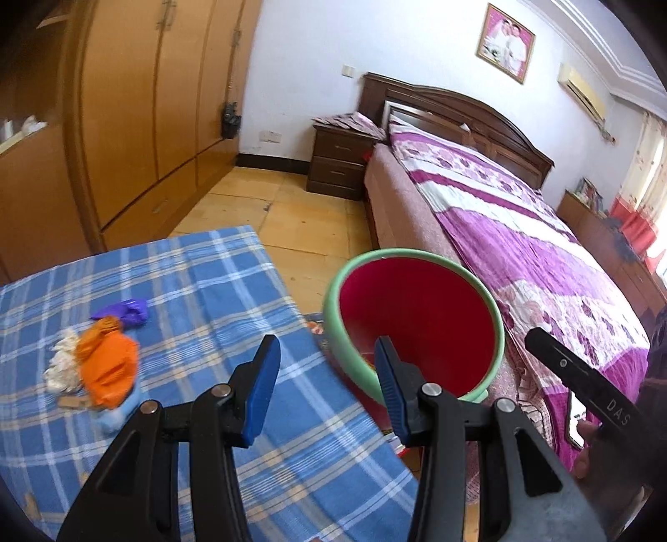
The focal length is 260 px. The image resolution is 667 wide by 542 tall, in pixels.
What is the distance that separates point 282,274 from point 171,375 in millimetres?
967

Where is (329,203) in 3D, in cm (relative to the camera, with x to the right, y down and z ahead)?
(-0.1, -50.7, 175.6)

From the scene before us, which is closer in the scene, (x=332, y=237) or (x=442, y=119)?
(x=332, y=237)

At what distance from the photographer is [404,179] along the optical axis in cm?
113.2

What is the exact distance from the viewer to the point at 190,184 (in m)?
1.240

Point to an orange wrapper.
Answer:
[111, 367]

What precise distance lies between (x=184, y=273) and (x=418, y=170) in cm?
122.7

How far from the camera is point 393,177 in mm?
1182

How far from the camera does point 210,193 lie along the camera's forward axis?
157.5 cm

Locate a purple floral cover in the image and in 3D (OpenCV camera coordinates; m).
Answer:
(521,234), at (0.841, -0.183, 0.883)

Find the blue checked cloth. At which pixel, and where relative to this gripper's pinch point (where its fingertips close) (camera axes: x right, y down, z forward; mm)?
(234, 292), offset (-117, -14, 168)

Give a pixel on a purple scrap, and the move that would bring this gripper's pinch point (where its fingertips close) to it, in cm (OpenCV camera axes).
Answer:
[125, 313], offset (-22.1, 0.6, 8.0)

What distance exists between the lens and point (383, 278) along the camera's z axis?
0.392m

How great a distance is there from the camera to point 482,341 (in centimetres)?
30.9

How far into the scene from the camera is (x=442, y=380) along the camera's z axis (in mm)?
380

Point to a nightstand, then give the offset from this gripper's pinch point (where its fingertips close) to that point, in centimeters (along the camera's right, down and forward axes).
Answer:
[342, 163], offset (8.7, -82.6, 155.1)

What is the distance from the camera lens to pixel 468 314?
351mm

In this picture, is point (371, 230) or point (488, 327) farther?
point (371, 230)

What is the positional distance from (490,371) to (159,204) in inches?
50.93

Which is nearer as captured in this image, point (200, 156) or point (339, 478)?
point (339, 478)

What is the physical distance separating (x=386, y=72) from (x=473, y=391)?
6.947 ft

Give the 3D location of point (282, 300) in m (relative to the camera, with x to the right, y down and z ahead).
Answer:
(-0.058, 0.030, 0.305)
